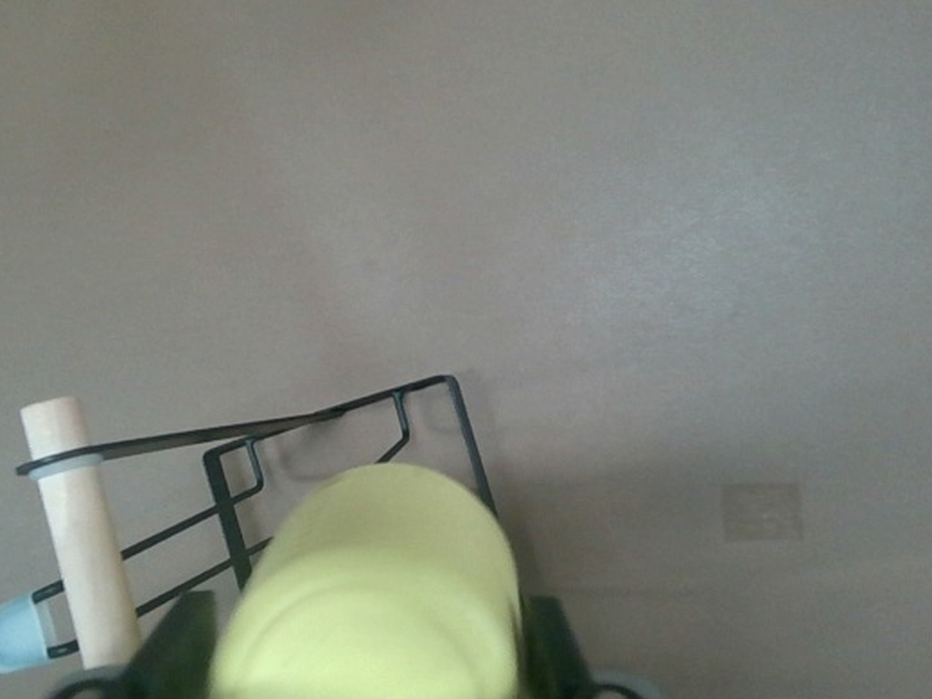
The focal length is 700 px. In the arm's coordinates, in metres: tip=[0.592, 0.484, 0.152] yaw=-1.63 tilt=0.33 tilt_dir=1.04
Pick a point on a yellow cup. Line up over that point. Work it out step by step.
Yellow cup: pixel (374, 638)
Going straight down, the gripper lands at: (375, 624)
Offset right in the image ≈ 0.014 m
Offset up in the image ≈ 0.010 m, after correcting for the viewing angle (in raw pixels, the point is below the landing spot)
Image right, in the arm's axes = (cos(yaw), sin(yaw)) = (cos(-1.63), sin(-1.63)) = (-0.059, -0.998)
Image up, in the arm's axes = (-sin(yaw), cos(yaw)) = (0.998, -0.059)
Move = offset right * image right + offset up * image up = 0.014 * (-0.059, -0.998) + 0.010 * (0.998, -0.059) = (0.009, -0.015) m
New position = tip + move = (0.592, 0.484) + (0.009, -0.015) = (0.601, 0.469) m
Length of the move = sqrt(0.009^2 + (-0.015)^2) = 0.017 m
Already lined up (within 0.02 m)? 0.017 < 0.02, so yes
